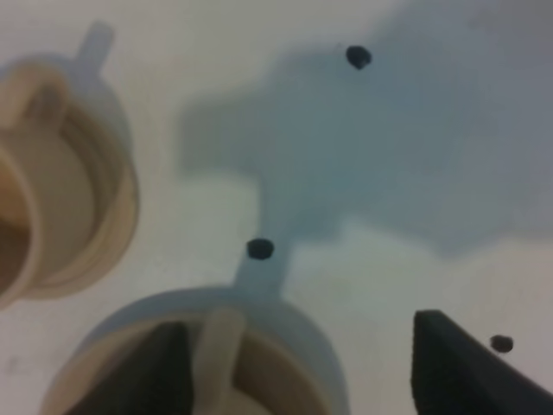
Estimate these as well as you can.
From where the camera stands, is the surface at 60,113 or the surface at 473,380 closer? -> Closer: the surface at 473,380
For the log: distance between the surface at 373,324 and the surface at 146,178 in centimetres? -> 9.1 cm or so.
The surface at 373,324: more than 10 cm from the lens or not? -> Yes.
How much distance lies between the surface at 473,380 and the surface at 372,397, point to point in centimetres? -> ~10.6 cm
